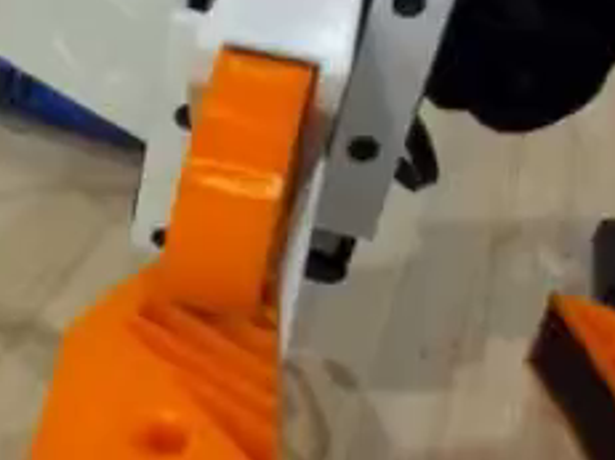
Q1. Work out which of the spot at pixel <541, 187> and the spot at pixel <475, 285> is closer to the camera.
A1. spot at pixel <475, 285>

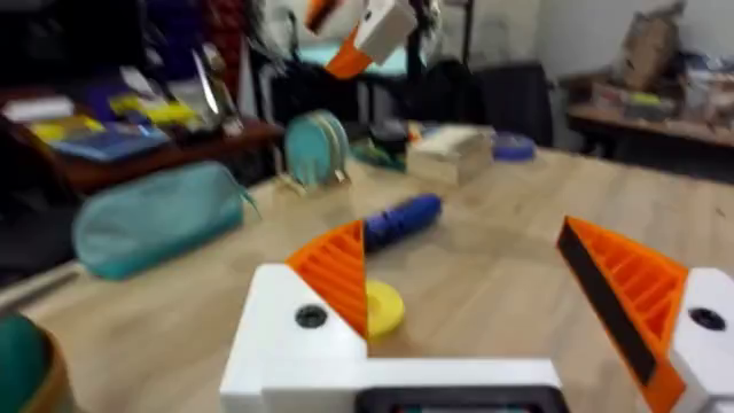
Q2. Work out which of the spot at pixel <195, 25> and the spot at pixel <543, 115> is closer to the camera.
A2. spot at pixel <543, 115>

